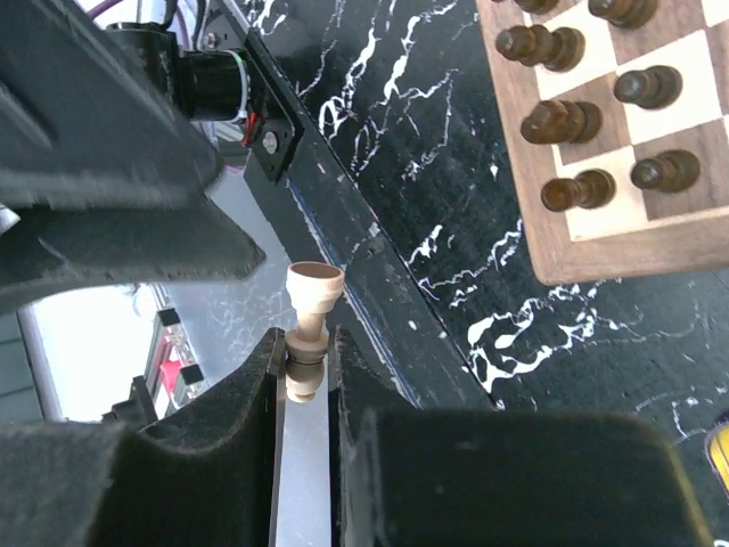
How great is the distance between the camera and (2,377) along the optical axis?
1721 mm

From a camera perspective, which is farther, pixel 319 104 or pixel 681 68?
pixel 319 104

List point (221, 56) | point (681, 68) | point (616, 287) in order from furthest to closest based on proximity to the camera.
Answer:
point (221, 56)
point (616, 287)
point (681, 68)

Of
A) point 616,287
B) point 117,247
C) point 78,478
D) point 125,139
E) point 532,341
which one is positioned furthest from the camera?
point 532,341

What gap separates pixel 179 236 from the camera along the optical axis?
164 mm

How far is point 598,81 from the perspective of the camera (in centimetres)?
20.5

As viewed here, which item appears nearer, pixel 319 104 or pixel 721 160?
pixel 721 160

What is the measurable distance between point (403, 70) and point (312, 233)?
167 millimetres

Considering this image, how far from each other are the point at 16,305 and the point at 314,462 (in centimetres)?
37.2

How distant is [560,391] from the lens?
0.28 m

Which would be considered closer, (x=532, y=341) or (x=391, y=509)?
(x=391, y=509)

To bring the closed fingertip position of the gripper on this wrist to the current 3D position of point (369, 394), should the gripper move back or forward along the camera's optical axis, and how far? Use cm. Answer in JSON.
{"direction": "back", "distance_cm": 5.8}

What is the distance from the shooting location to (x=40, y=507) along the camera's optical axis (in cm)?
2.9

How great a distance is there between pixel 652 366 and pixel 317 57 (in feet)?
1.01

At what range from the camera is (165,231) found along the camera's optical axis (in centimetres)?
16.4

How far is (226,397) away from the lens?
89mm

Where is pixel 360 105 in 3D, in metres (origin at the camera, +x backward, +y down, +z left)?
(-0.355, -0.120, 0.003)

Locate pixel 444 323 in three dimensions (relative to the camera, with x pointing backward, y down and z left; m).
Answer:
(-0.331, 0.033, -0.052)

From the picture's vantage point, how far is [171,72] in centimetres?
38.9

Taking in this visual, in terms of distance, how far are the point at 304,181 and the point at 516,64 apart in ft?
0.77

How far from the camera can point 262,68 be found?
17.40 inches

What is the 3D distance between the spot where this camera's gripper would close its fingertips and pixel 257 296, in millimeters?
410

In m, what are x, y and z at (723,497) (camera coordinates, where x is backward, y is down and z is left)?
(-0.223, 0.098, -0.157)

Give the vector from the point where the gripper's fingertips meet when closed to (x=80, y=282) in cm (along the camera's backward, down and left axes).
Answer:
(-1.3, -1.6, 7.9)

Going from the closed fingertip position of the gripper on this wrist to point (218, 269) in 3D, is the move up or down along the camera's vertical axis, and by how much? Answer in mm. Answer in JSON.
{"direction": "up", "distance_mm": 20}

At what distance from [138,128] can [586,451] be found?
0.327ft

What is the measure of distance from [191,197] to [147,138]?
1.5 cm
